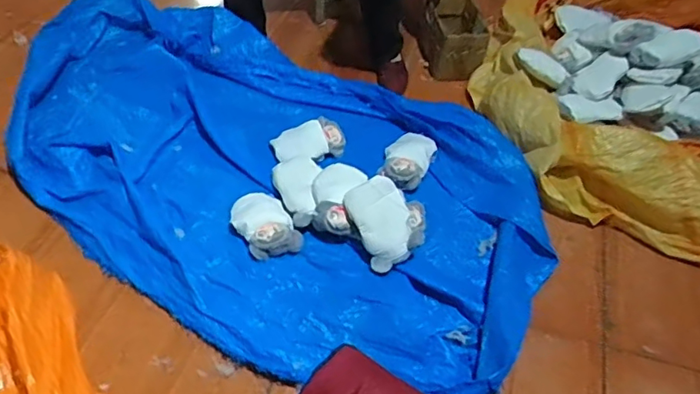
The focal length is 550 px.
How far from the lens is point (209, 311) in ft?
3.611

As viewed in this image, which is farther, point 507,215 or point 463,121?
point 463,121

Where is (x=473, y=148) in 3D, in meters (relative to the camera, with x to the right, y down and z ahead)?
(0.315, -0.125, 1.405)

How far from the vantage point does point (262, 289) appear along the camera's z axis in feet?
3.814

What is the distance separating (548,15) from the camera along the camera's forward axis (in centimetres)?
163.4

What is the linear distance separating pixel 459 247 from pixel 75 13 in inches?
50.78

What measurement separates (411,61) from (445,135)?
0.357 m

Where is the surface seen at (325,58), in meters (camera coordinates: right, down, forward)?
(-0.082, -0.455, 1.803)

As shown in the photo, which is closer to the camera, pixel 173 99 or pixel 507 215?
pixel 507 215

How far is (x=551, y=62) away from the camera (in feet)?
4.794

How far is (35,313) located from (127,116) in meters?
0.657

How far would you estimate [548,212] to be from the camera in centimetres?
134.9

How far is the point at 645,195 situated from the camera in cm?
140.1

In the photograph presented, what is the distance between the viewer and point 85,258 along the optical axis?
1.179m

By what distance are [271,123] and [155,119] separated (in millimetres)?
299

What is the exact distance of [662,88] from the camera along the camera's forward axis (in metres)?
1.482

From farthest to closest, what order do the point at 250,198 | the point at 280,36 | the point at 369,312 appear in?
1. the point at 280,36
2. the point at 250,198
3. the point at 369,312

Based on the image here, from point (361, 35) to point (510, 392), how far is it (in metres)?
1.017

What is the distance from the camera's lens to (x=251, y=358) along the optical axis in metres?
1.043

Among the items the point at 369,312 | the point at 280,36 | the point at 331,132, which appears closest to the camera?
the point at 369,312

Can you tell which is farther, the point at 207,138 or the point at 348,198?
the point at 207,138

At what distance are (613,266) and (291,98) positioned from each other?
0.934 meters

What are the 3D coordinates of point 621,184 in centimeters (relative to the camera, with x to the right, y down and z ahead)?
(69.9, -3.3, 141.9)
